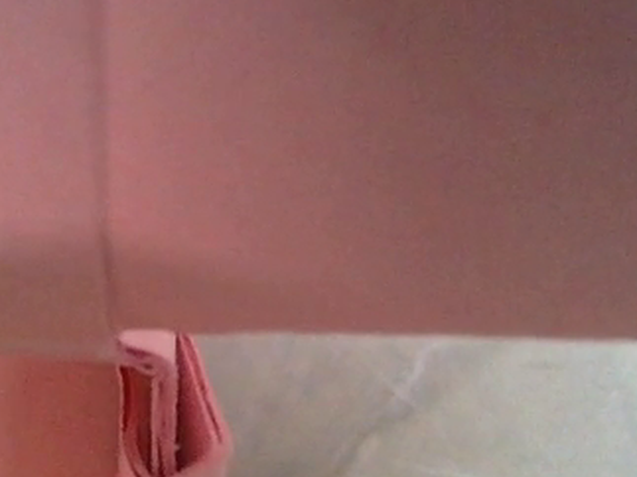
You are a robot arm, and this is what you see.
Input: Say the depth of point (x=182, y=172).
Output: 3.1 in
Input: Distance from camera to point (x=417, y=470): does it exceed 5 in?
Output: no
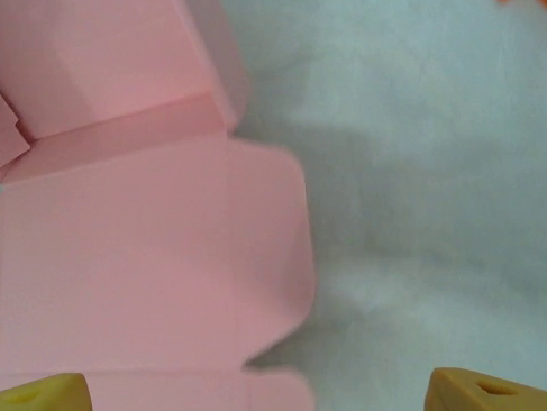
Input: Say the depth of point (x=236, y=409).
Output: 6.7 in
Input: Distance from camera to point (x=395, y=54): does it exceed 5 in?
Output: yes
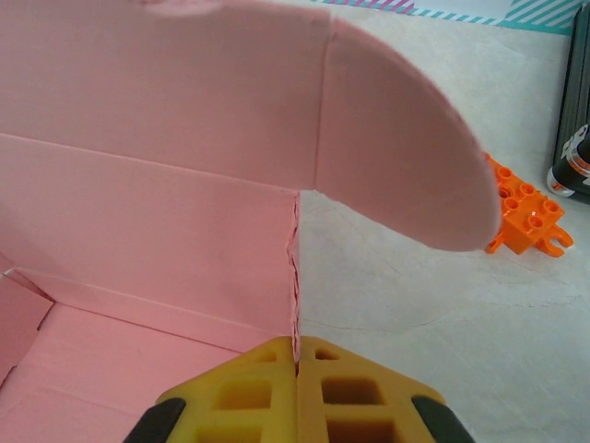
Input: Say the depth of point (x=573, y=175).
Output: 8.5 in
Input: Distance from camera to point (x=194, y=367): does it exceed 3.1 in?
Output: yes
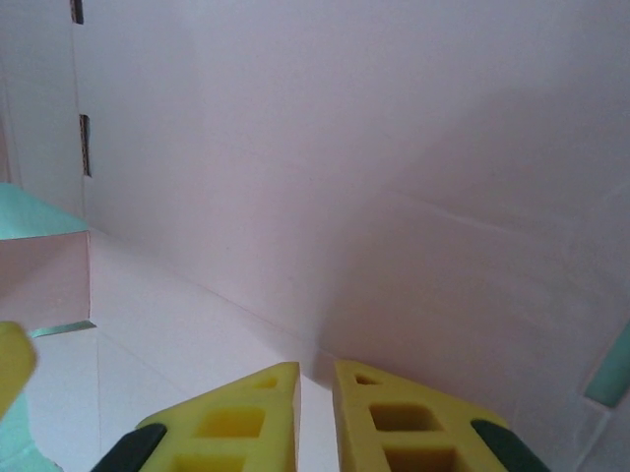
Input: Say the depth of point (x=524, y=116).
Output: 2.5 in
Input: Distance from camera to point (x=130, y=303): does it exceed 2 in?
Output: yes
